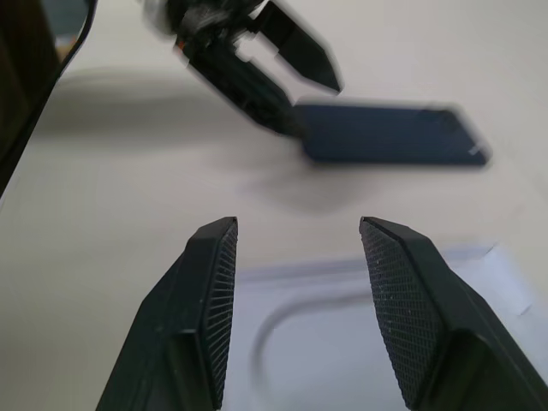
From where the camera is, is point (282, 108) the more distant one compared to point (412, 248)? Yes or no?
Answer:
yes
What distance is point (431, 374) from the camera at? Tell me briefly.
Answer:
Close to 6.1 cm.
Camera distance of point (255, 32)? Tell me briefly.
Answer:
Roughly 22.3 cm.
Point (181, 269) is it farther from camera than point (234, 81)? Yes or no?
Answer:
no
